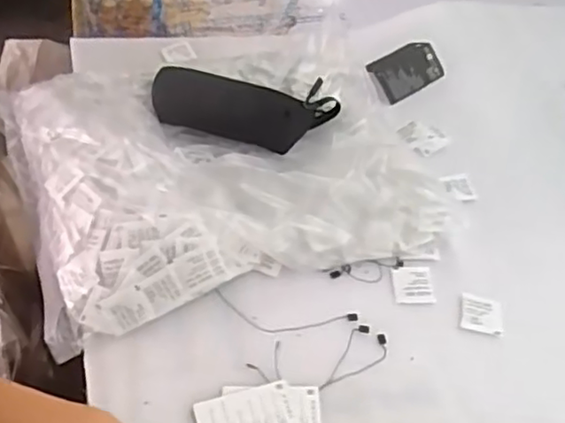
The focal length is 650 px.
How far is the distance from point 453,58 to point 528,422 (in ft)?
1.617

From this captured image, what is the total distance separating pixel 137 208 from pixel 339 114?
0.289m

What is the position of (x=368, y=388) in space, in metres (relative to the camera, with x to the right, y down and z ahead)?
(0.081, 0.167, 0.615)

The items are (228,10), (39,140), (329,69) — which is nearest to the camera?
(39,140)

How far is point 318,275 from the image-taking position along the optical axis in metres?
0.683

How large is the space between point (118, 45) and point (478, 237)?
54.0cm

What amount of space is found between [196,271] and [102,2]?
0.522 meters

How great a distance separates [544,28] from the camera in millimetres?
991

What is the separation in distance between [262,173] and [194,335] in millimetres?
177

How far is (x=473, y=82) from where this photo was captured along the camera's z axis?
2.907ft

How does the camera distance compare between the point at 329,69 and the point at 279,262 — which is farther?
the point at 329,69

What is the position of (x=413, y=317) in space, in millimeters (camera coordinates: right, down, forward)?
(133, 108, 668)

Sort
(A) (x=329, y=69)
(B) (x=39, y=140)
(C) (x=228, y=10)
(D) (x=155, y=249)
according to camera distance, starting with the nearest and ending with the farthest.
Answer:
(D) (x=155, y=249) < (B) (x=39, y=140) < (A) (x=329, y=69) < (C) (x=228, y=10)

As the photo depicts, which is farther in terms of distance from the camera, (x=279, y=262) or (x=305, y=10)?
(x=305, y=10)

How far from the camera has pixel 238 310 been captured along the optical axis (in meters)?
0.649

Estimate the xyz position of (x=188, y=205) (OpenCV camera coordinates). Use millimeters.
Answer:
(-92, -6, 628)

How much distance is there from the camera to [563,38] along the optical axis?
0.981m

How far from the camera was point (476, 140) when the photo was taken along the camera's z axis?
0.822 meters

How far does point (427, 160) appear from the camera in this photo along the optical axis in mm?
804

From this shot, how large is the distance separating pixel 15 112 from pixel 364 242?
0.446 m

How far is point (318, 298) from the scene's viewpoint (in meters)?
0.669

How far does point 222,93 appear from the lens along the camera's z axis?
777 millimetres
